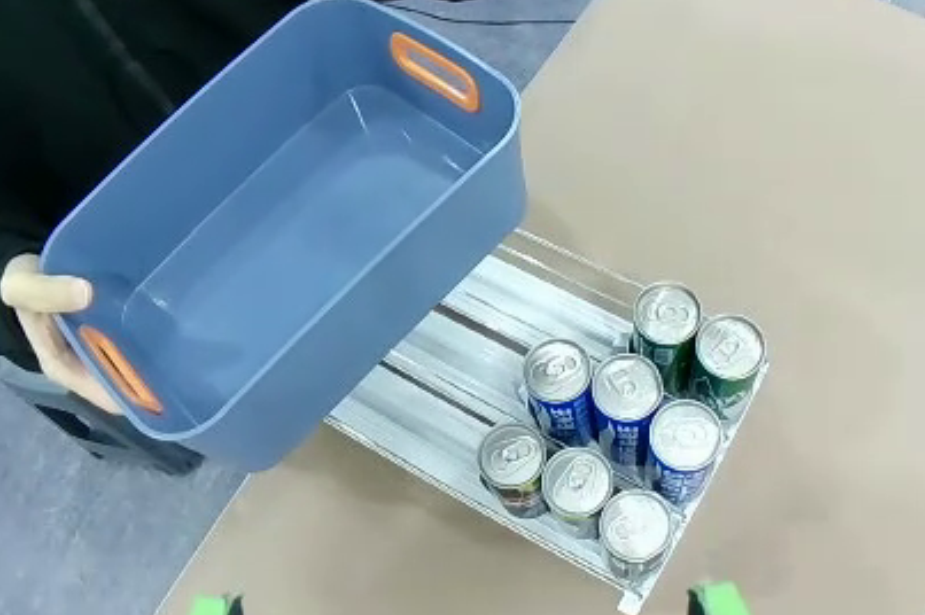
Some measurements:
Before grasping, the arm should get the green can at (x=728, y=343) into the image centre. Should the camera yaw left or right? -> Right.
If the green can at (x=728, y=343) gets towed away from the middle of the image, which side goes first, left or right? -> Right.
